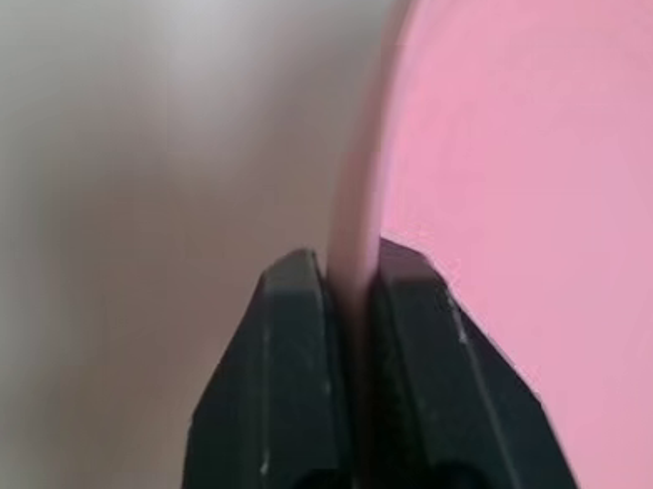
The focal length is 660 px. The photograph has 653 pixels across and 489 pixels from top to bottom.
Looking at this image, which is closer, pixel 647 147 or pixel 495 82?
pixel 495 82

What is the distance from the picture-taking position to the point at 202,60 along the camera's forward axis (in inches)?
7.70

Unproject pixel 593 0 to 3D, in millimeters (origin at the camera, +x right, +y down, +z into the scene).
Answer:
(60, -55, 153)

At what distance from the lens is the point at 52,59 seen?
15.9 centimetres

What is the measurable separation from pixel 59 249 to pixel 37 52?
4.9cm

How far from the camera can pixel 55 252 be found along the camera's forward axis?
152 millimetres

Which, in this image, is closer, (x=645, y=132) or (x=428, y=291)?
(x=428, y=291)

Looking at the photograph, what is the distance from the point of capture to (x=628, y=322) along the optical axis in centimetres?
16.8

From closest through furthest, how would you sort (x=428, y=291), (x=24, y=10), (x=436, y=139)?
(x=428, y=291), (x=436, y=139), (x=24, y=10)

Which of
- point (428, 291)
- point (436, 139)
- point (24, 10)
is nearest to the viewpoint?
point (428, 291)

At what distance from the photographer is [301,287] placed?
0.08 metres

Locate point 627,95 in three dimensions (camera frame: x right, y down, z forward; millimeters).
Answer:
(72, -36, 166)

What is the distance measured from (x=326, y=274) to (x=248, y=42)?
0.483 ft

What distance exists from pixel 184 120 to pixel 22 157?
0.05 metres

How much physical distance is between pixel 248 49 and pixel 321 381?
16.5 centimetres

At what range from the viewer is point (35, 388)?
14.2 centimetres

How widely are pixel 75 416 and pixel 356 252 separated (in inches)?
3.91

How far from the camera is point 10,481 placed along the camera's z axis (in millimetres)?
134

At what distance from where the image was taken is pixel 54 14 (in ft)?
0.53

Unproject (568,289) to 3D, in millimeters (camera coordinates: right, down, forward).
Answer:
(53, 10, 152)

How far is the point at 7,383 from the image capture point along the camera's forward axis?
0.14 meters

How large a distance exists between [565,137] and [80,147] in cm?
11.5

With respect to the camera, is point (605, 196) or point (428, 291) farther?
point (605, 196)
